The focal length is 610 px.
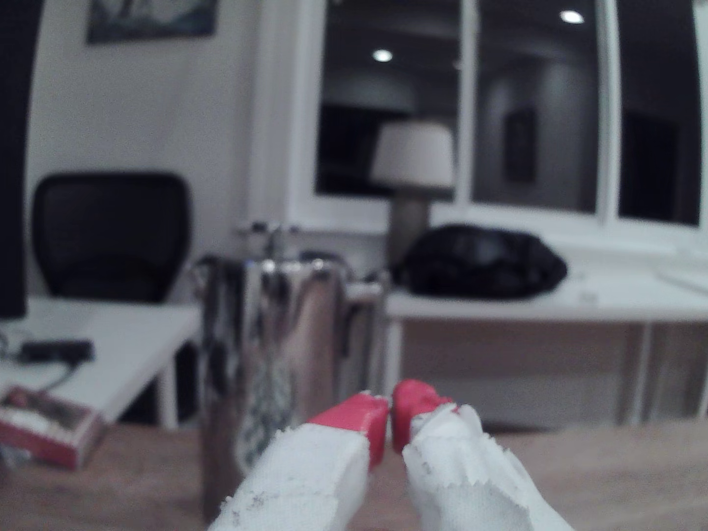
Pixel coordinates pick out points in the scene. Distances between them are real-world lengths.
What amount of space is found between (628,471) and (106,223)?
4.473 ft

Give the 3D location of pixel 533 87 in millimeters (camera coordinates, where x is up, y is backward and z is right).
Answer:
(529, -1652, 530)

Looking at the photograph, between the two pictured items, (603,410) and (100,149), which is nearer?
(100,149)

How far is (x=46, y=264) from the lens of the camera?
1.441 m

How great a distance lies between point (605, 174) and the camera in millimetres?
1717

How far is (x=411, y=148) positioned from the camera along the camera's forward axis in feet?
4.313

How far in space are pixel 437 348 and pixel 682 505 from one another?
126.6cm

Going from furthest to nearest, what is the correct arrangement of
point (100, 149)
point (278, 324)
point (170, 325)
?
point (100, 149)
point (170, 325)
point (278, 324)

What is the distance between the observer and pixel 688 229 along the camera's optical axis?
178.5 cm

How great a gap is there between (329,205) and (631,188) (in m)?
0.967

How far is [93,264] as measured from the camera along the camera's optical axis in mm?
1460

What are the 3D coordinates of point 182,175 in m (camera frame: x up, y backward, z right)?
(0.239, -1.528, -0.448)

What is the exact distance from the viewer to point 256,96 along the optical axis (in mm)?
1488

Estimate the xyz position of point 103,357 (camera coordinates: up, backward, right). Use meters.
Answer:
(-0.109, -0.663, -0.296)

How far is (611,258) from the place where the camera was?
1.682m

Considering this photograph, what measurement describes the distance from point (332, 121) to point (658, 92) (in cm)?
107.9

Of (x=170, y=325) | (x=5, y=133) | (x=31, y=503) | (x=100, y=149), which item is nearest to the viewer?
(x=31, y=503)

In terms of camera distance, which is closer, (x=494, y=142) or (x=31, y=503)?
(x=31, y=503)

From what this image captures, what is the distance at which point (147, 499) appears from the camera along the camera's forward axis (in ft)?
1.277

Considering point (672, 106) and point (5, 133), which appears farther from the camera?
point (672, 106)

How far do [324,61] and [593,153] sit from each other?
0.860m

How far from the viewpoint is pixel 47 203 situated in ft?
4.640

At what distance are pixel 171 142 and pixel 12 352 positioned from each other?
98.7 centimetres
